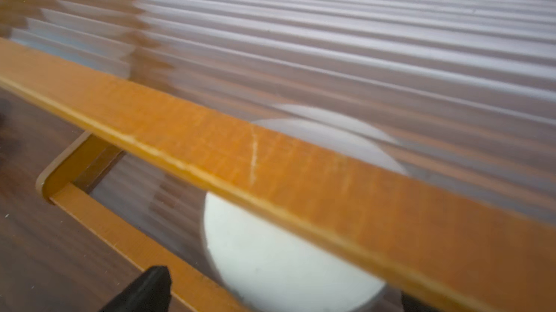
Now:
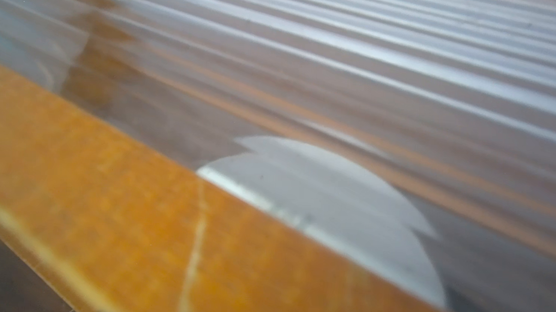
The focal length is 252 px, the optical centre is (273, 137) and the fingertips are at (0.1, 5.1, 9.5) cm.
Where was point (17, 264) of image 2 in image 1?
[81, 290]
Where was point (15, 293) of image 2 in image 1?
out of view
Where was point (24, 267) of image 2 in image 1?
[87, 293]
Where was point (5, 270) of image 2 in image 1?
[71, 297]
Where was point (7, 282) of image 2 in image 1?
[75, 307]
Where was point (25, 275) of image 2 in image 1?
[86, 299]
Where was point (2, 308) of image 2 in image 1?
out of view
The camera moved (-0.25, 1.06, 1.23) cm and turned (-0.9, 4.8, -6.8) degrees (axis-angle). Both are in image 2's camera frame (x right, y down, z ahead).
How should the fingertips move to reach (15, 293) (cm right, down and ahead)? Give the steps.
In image 1: out of view, so can't triangulate
Estimated depth ≈ 17.6 cm
Right of the camera ≈ -18.2 cm
Down from the camera ≈ 10.2 cm
From the fingertips = (right, down, depth) - fingertips = (-18.2, 10.2, 17.6) - (0.1, 5.1, 9.5) = (-18.3, 5.1, 8.1) cm
Is that point where the fingertips would close? no
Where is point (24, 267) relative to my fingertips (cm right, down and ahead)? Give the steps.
In image 1: (87, 293)
Lens distortion: small, but non-square pixels can throw off triangulation
Estimated depth ≈ 18.5 cm
Right of the camera ≈ -18.5 cm
Down from the camera ≈ 8.9 cm
From the fingertips = (right, down, depth) - fingertips = (-18.5, 8.9, 18.5) - (0.1, 5.1, 9.5) = (-18.6, 3.8, 9.0) cm
Is that point where the fingertips would close? no
